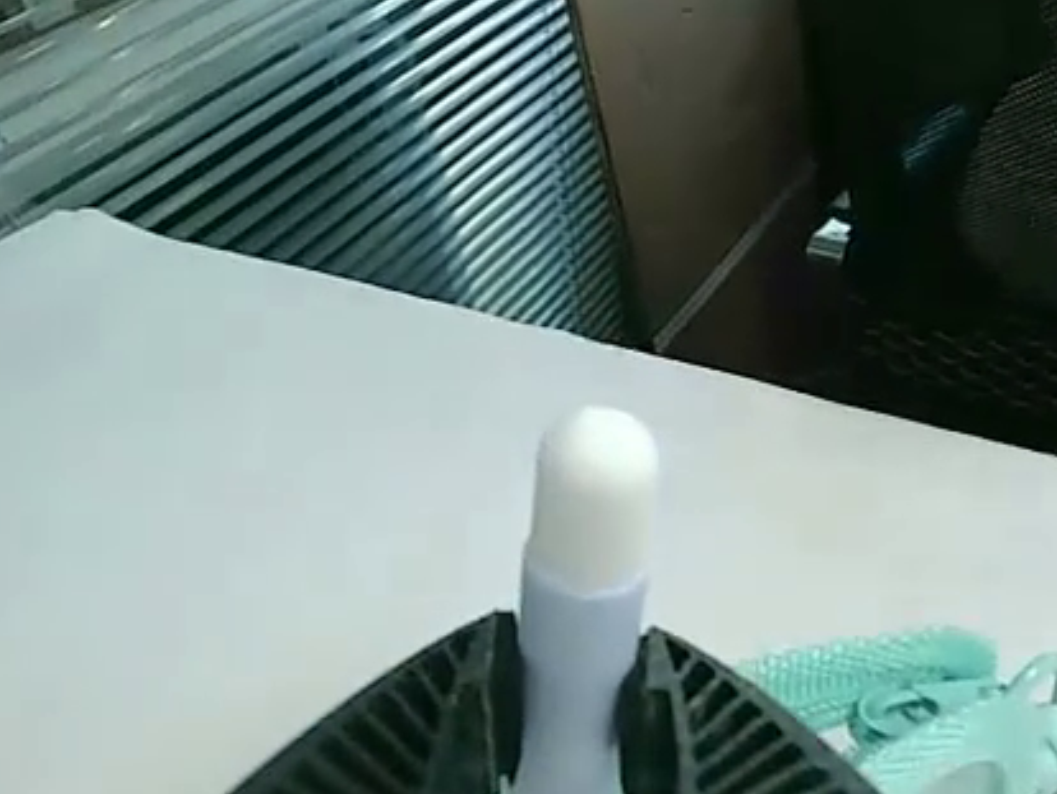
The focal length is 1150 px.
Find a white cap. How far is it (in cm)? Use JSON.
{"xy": [596, 460], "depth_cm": 13.0}
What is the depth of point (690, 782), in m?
0.107
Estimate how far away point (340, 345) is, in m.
0.552
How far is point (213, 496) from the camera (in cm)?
48.7
